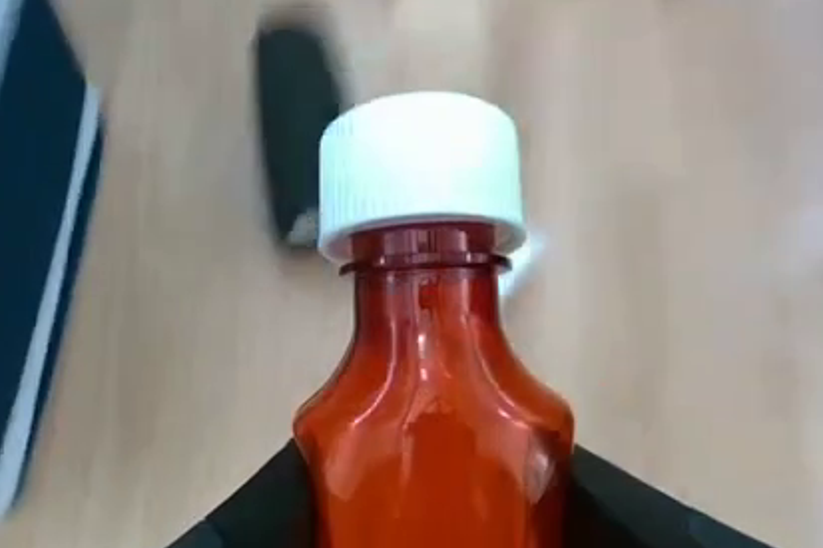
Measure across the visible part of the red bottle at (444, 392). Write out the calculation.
Physical size ≈ 3.2 cm
Edges: (317, 392), (552, 392)
Size in pixels = 552 - 317 = 235 px
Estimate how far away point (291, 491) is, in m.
0.08
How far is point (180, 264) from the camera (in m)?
0.30
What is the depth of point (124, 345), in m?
0.30
